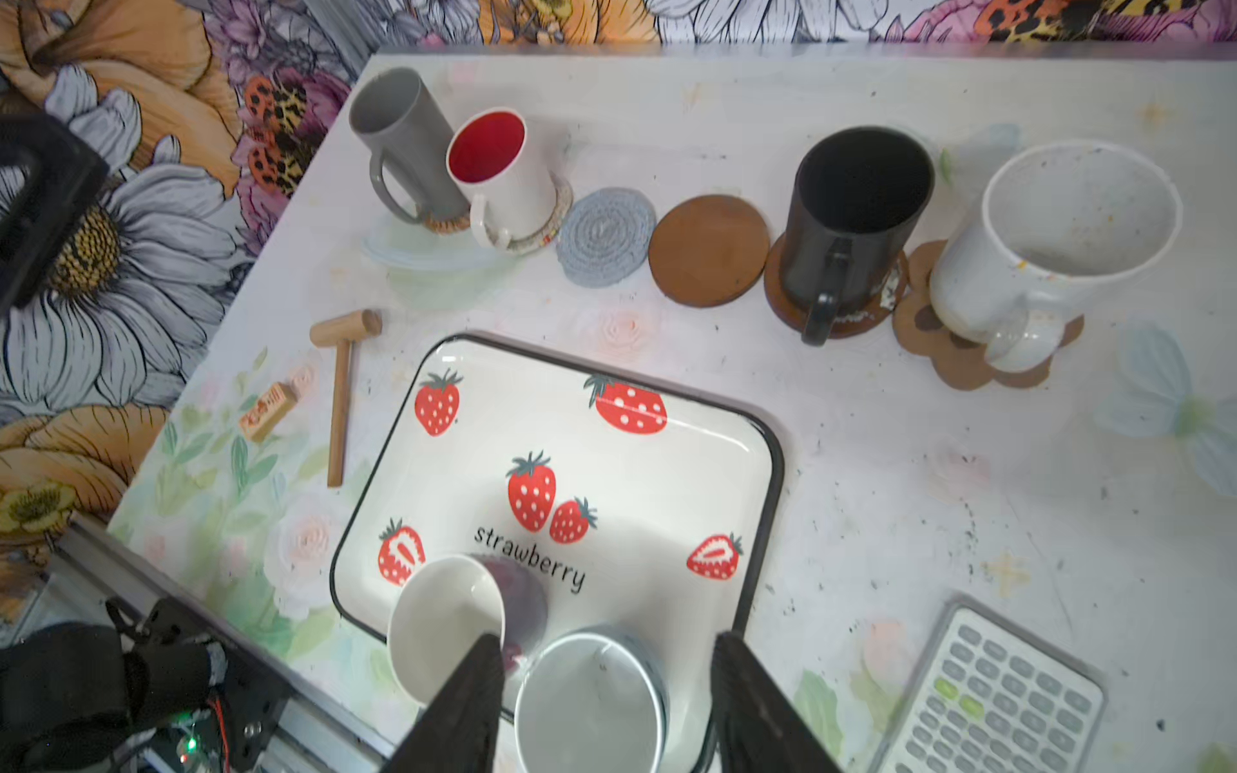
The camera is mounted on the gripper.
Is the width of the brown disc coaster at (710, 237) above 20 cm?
No
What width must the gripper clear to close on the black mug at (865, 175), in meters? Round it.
About 0.08 m, judging by the image.
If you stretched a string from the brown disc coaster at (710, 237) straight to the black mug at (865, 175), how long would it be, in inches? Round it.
I get 5 in.
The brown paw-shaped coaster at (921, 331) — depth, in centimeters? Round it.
34 cm from the camera.
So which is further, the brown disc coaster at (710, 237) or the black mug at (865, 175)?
I'd go with the brown disc coaster.
